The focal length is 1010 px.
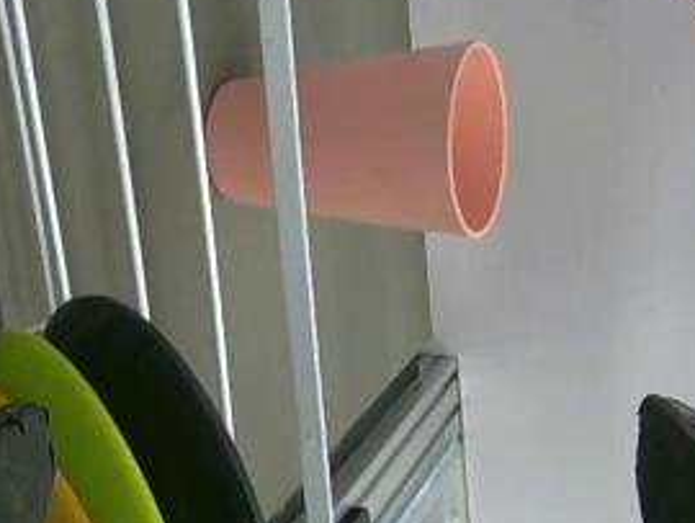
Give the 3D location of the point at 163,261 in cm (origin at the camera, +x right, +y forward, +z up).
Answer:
(-8.4, 45.7, 0.0)

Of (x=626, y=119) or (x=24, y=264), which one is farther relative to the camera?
(x=626, y=119)

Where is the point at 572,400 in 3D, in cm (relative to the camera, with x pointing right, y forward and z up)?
(18.0, 80.7, -11.2)

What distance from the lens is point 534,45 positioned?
72.4 centimetres

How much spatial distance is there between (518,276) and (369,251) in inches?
6.46

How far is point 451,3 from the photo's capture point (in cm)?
73.5

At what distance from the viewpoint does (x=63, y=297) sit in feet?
1.28

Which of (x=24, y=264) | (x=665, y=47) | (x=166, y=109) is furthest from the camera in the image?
(x=665, y=47)

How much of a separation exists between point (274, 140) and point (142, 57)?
14.4 centimetres

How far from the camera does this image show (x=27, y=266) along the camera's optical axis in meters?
0.37

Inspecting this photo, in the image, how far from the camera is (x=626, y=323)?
2.519 feet

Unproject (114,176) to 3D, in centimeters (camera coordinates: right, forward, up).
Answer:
(-9.7, 42.0, 3.5)

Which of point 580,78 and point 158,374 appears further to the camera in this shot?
point 580,78

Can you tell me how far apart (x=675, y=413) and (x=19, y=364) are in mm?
180

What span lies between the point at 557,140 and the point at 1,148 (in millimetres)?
473

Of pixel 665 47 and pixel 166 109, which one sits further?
pixel 665 47

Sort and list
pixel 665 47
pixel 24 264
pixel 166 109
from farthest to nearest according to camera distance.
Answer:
pixel 665 47
pixel 166 109
pixel 24 264

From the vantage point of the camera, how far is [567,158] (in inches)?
29.22

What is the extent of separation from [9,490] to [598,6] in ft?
2.11

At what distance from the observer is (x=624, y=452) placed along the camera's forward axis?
80.6 cm

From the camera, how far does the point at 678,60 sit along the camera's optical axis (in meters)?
0.69

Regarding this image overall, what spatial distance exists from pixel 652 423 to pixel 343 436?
523mm

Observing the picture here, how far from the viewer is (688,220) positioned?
0.72 meters
